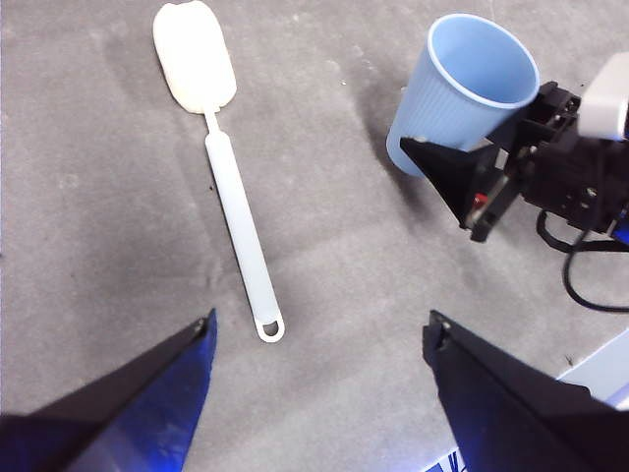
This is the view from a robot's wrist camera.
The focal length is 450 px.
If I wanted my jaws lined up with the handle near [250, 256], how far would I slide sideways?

For the handle near [250, 256]: 5.2 centimeters to the left.

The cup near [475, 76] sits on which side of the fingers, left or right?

Right!

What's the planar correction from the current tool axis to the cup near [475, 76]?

The alignment correction needed for the cup near [475, 76] in the gripper frame is 12.1 centimeters to the right and 6.7 centimeters up.

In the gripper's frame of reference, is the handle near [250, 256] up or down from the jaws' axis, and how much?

The up/down offset of the handle near [250, 256] from the tool axis, in the gripper frame, is 5.4 centimeters down.

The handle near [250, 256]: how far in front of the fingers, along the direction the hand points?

Roughly 18.1 centimeters ahead of the tips.

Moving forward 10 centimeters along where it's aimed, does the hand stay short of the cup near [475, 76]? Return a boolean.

true

